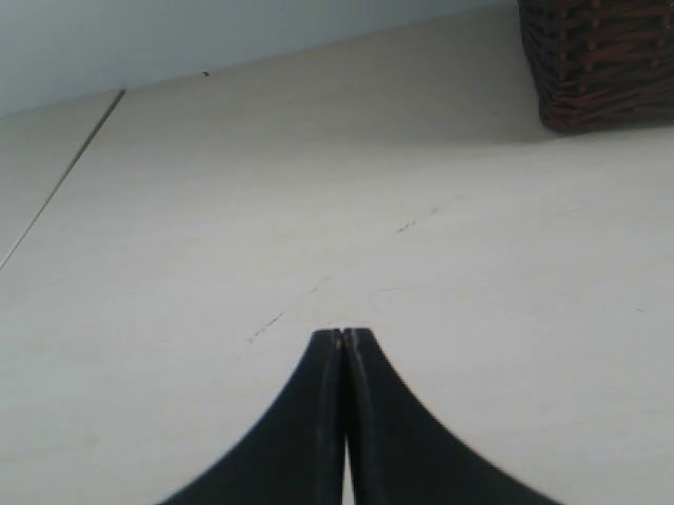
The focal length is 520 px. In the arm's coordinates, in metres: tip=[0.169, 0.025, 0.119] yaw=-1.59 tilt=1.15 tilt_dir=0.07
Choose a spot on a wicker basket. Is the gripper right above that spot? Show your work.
Wicker basket: pixel (600, 55)
Where the gripper would land: below the image
Gap right in the image ≈ 0.160 m
Gap up in the image ≈ 0.267 m
Image right, in the arm's axes = (cos(yaw), sin(yaw)) = (cos(-1.59), sin(-1.59)) = (-0.019, -1.000)
Image up, in the arm's axes = (-sin(yaw), cos(yaw)) = (1.000, -0.019)
Move = gap right * image right + gap up * image up = 0.160 * (-0.019, -1.000) + 0.267 * (1.000, -0.019) = (0.264, -0.165) m
Goal = tip + move = (0.169, 0.025) + (0.264, -0.165) = (0.433, -0.140) m
Distance to move = sqrt(0.264^2 + (-0.165)^2) = 0.311 m
Lined up (within 0.02 m)? 0.311 >= 0.02, so no
